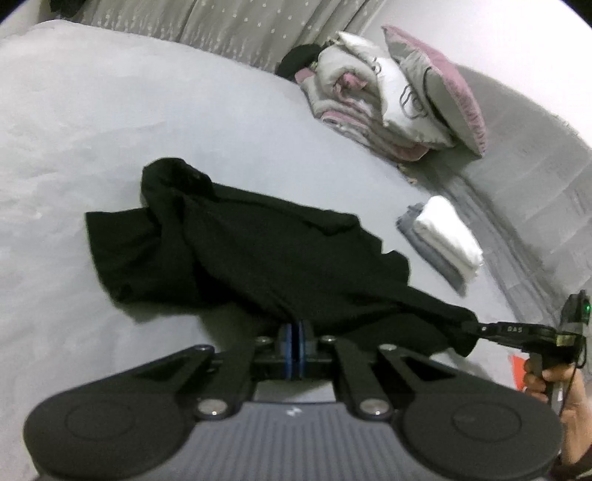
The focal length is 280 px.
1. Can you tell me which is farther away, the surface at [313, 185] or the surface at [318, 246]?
The more distant is the surface at [313, 185].
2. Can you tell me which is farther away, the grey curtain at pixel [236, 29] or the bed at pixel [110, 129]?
The more distant is the grey curtain.
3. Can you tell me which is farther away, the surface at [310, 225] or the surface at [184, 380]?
The more distant is the surface at [310, 225].
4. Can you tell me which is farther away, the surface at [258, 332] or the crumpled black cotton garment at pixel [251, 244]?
The more distant is the crumpled black cotton garment at pixel [251, 244].
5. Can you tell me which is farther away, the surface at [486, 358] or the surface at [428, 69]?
The more distant is the surface at [428, 69].
